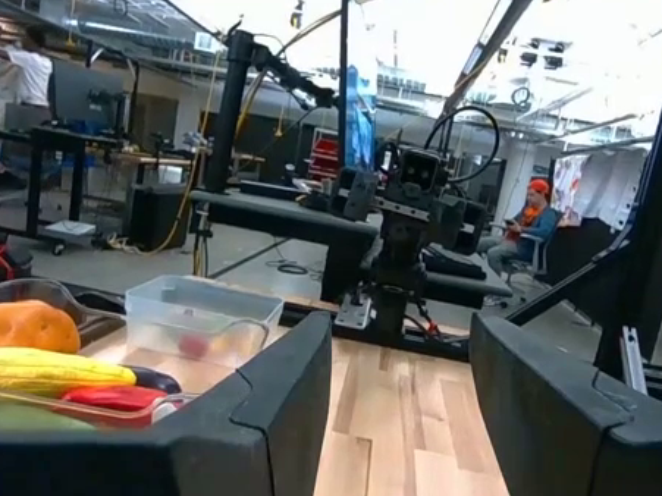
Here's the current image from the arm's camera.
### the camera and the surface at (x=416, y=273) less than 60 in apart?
yes

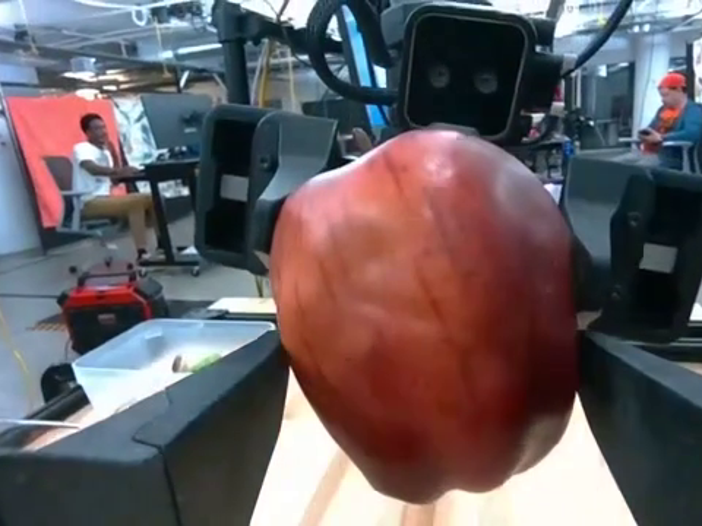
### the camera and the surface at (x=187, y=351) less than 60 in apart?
yes

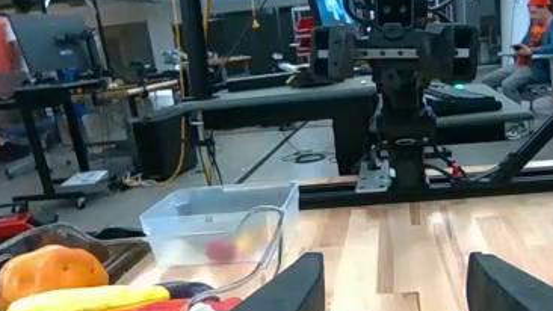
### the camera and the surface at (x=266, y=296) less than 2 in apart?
no

